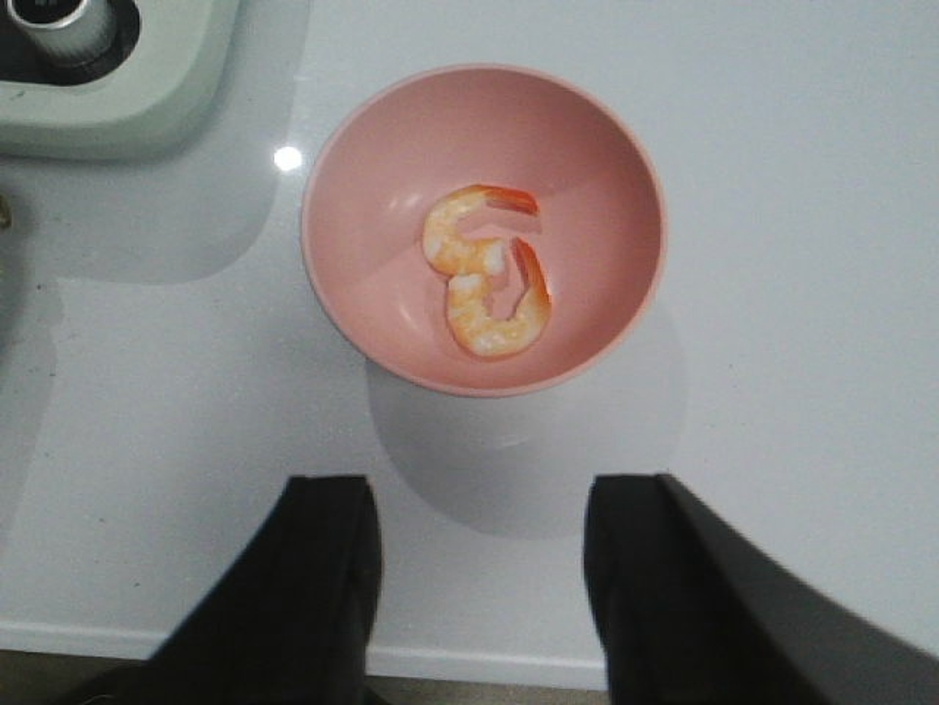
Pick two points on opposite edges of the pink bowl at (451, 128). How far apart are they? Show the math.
True size ≈ 13.5 cm
Opposite edges: (302, 230), (663, 230)
Apparent size = 663 − 302 = 361 px
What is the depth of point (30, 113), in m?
0.28
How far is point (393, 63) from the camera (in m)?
0.36
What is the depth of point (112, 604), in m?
0.28
